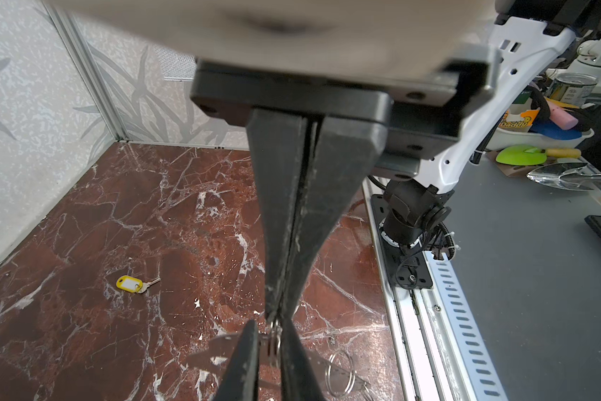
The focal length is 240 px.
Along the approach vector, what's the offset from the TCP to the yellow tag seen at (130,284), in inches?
9.9 inches.
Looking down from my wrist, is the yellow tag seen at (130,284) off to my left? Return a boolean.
True
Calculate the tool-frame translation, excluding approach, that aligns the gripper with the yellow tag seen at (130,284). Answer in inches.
Left by 9.5 inches and down by 9.2 inches.
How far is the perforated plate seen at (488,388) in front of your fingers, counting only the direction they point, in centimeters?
11.3 centimeters.
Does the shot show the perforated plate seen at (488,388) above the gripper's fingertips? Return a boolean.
False.
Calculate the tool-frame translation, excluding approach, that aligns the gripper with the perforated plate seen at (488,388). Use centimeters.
Right by 29.5 centimeters and down by 27.4 centimeters.
